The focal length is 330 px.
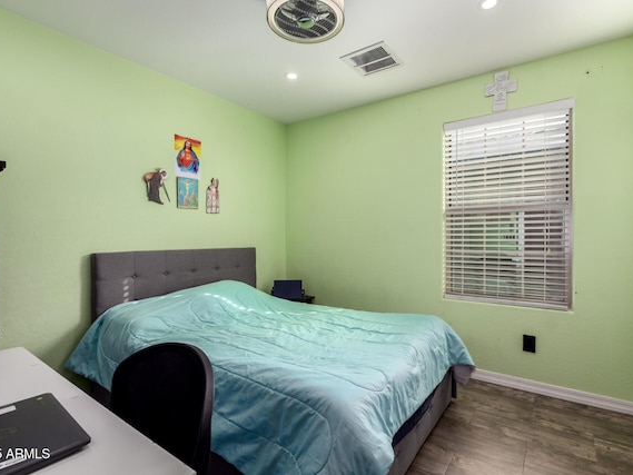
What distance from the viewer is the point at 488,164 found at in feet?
9.31

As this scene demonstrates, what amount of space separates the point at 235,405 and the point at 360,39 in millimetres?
2355

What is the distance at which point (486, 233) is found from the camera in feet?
9.35

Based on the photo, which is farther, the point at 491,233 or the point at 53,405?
the point at 491,233

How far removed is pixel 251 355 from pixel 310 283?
2.10m

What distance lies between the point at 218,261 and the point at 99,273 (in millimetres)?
997

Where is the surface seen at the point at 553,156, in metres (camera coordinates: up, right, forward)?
(0.64, 1.86, 2.56)

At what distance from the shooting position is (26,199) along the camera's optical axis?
2.14m

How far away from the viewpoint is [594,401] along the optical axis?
2.38 m

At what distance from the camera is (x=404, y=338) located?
1991 millimetres

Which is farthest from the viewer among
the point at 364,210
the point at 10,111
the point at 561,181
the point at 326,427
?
the point at 364,210

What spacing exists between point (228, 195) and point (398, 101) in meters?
1.92

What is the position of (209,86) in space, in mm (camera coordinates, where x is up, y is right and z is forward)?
(1363, -958, 3039)

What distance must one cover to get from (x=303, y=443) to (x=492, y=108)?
2.84 meters

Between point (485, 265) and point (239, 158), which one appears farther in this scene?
point (239, 158)

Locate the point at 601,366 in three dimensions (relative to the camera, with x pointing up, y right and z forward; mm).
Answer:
(-942, 2079, 2366)

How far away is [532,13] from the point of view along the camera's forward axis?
2.01 metres

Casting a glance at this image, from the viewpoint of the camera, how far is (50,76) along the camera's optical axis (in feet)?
7.39

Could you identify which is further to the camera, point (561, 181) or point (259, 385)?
point (561, 181)

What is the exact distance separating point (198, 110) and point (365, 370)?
270 centimetres

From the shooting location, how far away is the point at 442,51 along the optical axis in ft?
7.99

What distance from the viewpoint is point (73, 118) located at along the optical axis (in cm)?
235

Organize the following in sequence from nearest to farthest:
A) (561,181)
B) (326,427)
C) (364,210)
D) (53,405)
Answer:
(53,405), (326,427), (561,181), (364,210)
